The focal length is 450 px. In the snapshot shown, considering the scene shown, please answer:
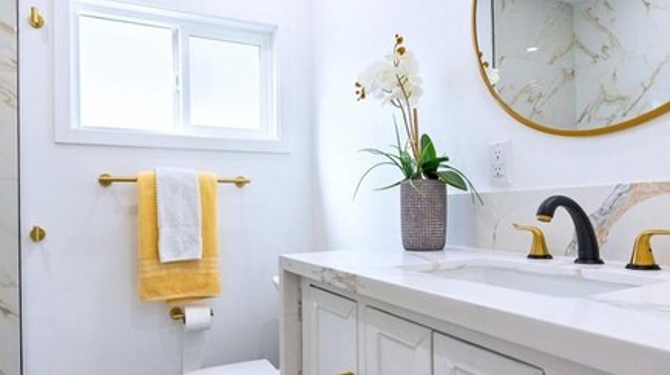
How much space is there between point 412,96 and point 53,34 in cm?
140

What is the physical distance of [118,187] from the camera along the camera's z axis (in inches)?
71.3

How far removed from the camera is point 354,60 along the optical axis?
1.84m

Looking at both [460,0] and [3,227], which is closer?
[460,0]

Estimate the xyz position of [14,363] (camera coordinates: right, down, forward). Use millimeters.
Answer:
(-1102, 608, 1547)

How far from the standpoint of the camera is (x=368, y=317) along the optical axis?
806 millimetres

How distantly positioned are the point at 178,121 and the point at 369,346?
1530 mm

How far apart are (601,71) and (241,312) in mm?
1612

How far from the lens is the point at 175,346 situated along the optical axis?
6.05 feet

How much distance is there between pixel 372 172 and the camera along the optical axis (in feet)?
5.53

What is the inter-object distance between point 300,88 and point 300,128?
192mm

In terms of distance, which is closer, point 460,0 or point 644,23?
point 644,23

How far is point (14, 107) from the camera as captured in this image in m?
1.65

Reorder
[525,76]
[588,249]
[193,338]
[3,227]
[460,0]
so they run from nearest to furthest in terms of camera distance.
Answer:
1. [588,249]
2. [525,76]
3. [460,0]
4. [3,227]
5. [193,338]

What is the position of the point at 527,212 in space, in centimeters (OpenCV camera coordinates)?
(46, 6, 105)

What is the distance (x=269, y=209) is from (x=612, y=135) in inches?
57.4

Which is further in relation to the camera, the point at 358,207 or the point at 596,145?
the point at 358,207

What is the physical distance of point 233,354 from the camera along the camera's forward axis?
192 cm

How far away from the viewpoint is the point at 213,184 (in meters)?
1.87

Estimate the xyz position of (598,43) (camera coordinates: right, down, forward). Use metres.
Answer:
(0.56, -0.30, 0.95)

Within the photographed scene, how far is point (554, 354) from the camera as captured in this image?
42 centimetres

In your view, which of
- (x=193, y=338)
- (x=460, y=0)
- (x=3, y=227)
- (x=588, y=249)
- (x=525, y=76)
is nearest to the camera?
(x=588, y=249)

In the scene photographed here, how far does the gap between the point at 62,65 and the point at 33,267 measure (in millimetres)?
764
